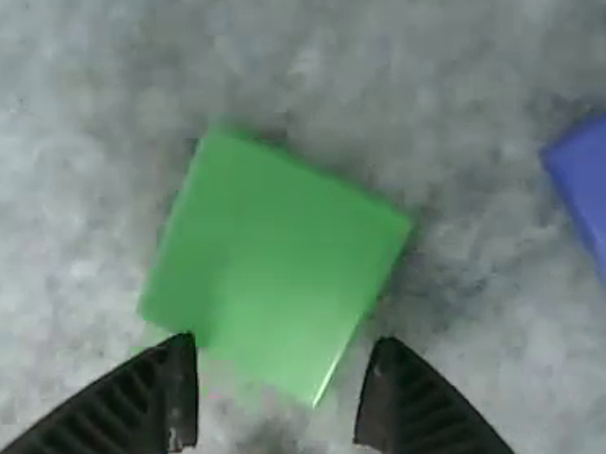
Q1. distance from camera to the green square at (271, 261)? No need to be exact.
A1. 5 in

Q2. Which object, the surface at (121, 352) or the surface at (439, 100), has more distance to the camera?
A2. the surface at (121, 352)

Q3. Report the depth value at the surface at (108, 122). No need to be exact.
A3. 5 in

Q4. Give me the range from the camera to the surface at (440, 170). No need to be exact.
A4. 5 in

Q5. How far is the surface at (310, 209) from where the picture was taken? No need to be exact.
A5. 5 in

Q6. What depth would a depth sensor at the camera report for the surface at (127, 262)? No need to be exact.
A6. 5 in

